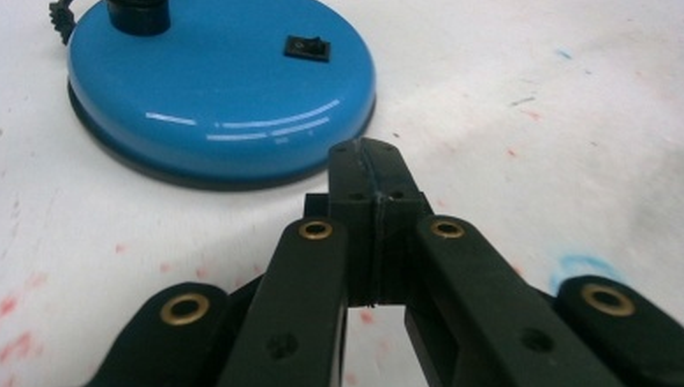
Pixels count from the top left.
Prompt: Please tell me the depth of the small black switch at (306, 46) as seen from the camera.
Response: 0.180 m, roughly.

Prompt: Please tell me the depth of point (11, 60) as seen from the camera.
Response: 0.175 m, roughly.

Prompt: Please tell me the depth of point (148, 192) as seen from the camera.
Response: 0.145 m, roughly.

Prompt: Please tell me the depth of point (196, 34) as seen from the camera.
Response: 0.173 m, roughly.

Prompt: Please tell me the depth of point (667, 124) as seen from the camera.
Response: 0.250 m, roughly.

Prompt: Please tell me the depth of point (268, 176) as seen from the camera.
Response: 0.155 m, roughly.

